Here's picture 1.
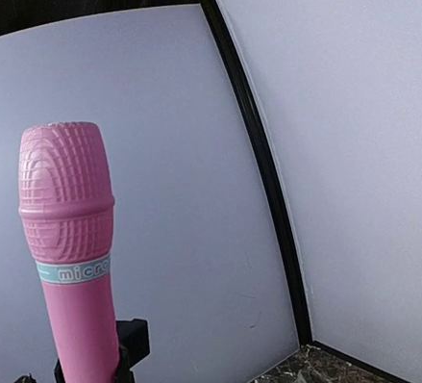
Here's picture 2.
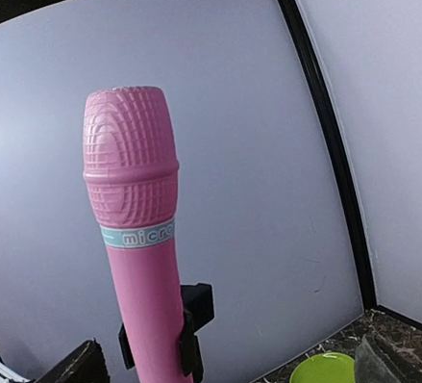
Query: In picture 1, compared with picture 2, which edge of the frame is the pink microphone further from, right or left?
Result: Right.
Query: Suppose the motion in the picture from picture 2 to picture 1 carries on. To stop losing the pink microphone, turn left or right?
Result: Left.
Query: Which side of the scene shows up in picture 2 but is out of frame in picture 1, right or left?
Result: Left.
